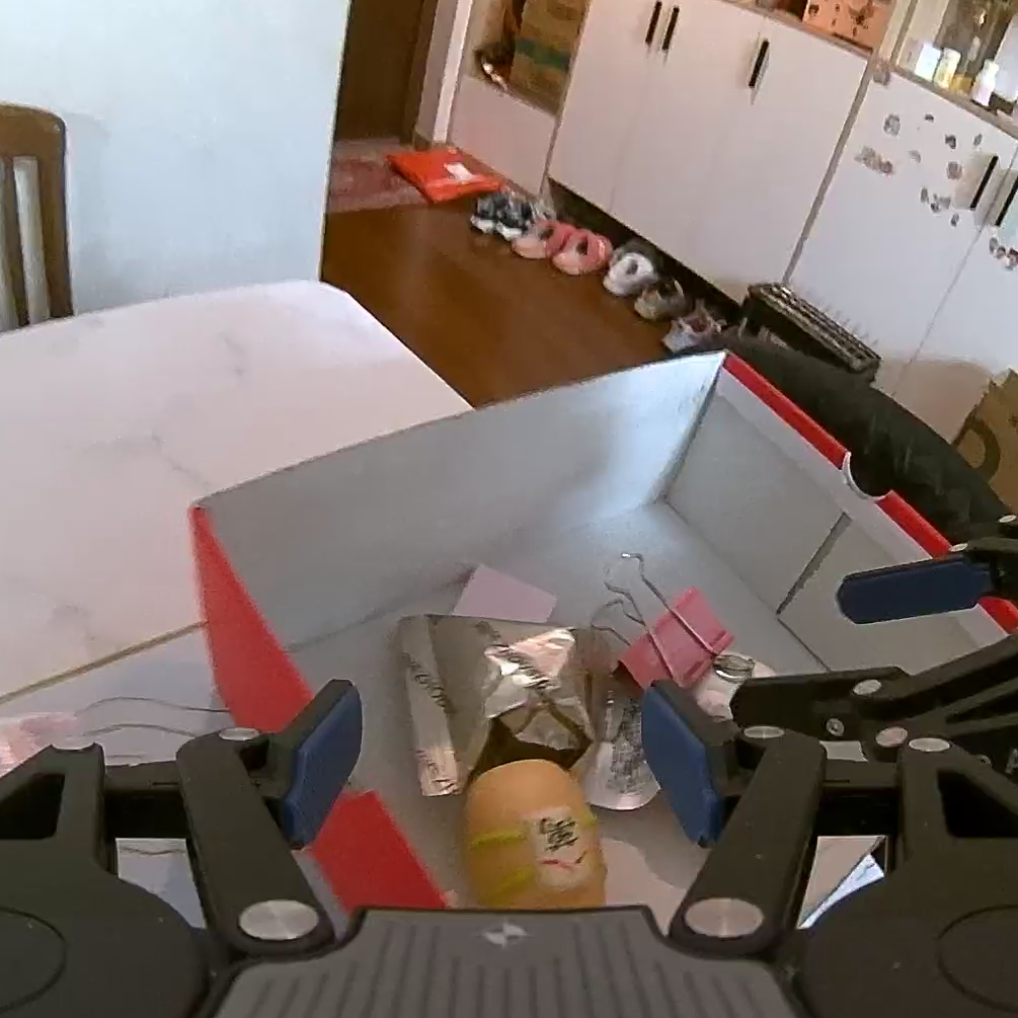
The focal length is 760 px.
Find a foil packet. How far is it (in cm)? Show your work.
Pixel: (496, 692)
Edge pixels: (409, 708), (594, 680)
Span in pixels = sqrt((594 - 409)^2 + (708 - 680)^2) = 187 px
Physical span ≈ 7.5 cm
Distance from the camera = focal length * physical span / span in pixels = 760 * 7.5 / 187 = 30.5 cm
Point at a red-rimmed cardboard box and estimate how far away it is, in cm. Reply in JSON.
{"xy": [682, 464], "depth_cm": 42.9}
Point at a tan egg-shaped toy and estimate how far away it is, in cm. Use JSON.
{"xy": [530, 825], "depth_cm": 24.1}
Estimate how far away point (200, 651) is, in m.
0.317
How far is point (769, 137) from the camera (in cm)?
172.3
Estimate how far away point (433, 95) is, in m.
2.694
